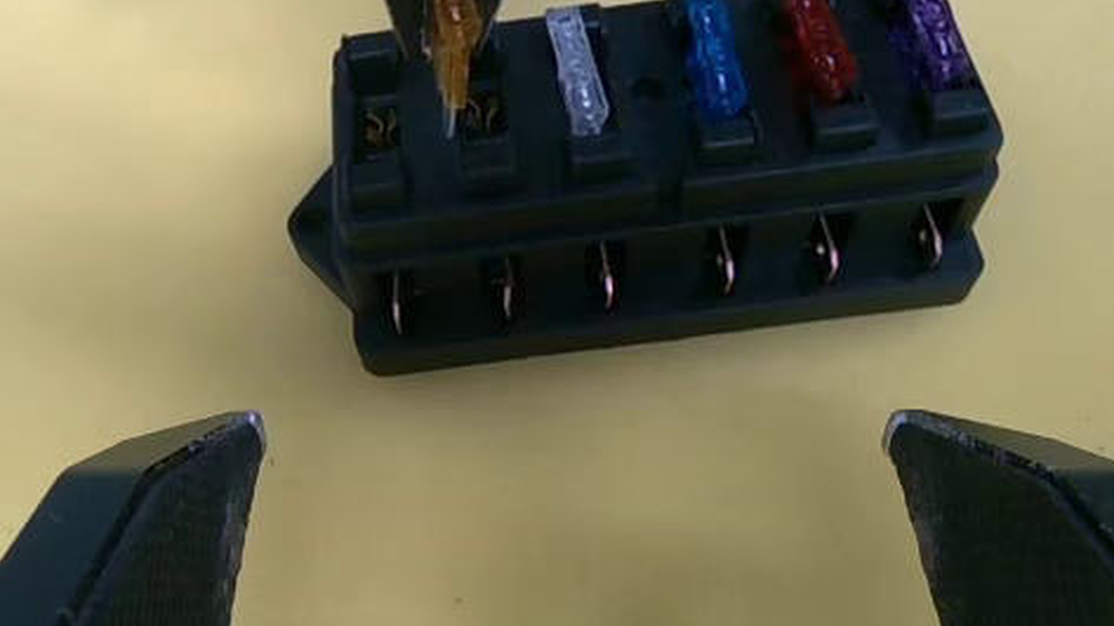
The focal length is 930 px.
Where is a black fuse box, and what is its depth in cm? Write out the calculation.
Position in the image: (514, 236)
Edge pixels: (293, 214), (996, 125)
Apparent span = sqrt((996 - 293)^2 + (214 - 125)^2) = 709 px
True span ≈ 10.5 cm
Depth = focal length * true span / apparent span = 930 * 10.5 / 709 = 13.8 cm
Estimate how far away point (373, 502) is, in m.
0.140
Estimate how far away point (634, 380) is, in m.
0.148
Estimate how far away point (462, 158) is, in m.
0.125
